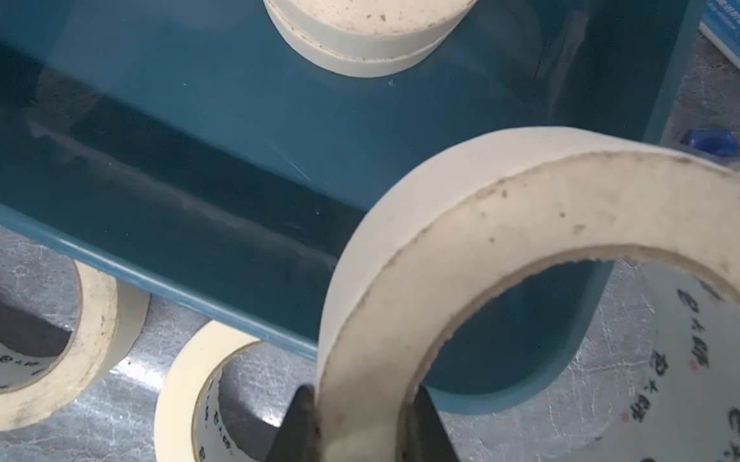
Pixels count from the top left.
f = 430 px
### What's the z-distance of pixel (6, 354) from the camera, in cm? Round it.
24 centimeters.

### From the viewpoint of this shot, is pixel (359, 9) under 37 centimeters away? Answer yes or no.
Yes

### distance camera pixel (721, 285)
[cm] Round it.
Estimated at 8 centimeters.

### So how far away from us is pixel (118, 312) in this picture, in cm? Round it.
That's 21 centimeters.

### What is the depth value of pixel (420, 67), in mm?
242 millimeters from the camera.

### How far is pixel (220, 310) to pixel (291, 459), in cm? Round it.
approx 11 centimeters

